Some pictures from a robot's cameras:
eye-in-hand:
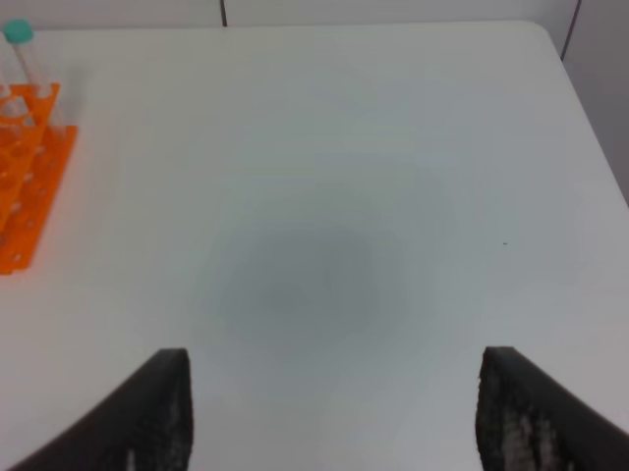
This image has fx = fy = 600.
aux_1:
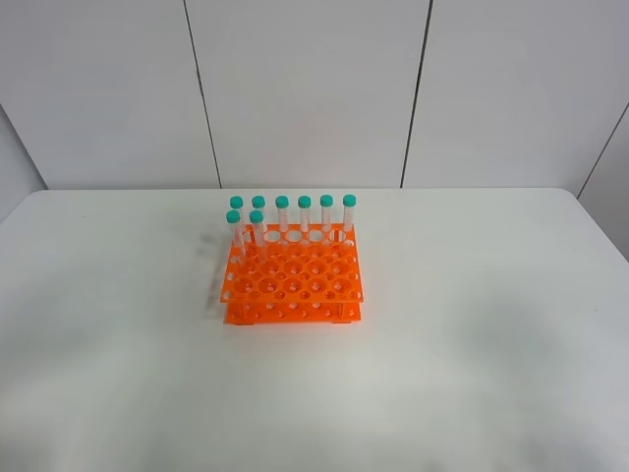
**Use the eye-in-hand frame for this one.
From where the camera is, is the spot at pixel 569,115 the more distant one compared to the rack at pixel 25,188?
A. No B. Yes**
B

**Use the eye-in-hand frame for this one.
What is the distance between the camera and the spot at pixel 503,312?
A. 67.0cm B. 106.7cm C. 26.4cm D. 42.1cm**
D

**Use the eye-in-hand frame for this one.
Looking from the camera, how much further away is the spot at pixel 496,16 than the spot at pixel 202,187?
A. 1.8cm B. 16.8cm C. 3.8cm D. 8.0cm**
B

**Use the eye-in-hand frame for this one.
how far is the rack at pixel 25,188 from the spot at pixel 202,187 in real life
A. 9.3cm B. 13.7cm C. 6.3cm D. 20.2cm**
B

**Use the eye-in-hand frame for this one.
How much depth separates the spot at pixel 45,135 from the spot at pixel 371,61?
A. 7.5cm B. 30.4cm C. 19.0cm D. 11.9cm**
D

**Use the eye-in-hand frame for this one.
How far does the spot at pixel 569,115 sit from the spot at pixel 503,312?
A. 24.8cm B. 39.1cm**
A

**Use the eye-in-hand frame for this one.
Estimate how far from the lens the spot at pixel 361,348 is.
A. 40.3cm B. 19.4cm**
A

